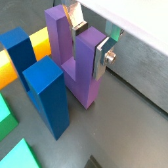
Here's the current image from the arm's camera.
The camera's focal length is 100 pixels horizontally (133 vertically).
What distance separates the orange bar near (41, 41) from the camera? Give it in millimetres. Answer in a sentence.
The camera depth at the orange bar near (41, 41) is 243 mm.
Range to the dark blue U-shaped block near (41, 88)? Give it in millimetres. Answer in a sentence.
Measured from the camera, the dark blue U-shaped block near (41, 88) is 95 mm away.
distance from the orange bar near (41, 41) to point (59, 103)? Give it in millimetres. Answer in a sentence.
A straight line from the orange bar near (41, 41) to point (59, 103) would be 167 mm long.
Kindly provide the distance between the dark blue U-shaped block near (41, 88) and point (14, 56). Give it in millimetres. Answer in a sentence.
The distance of the dark blue U-shaped block near (41, 88) from point (14, 56) is about 69 mm.
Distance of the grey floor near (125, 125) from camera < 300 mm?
Yep
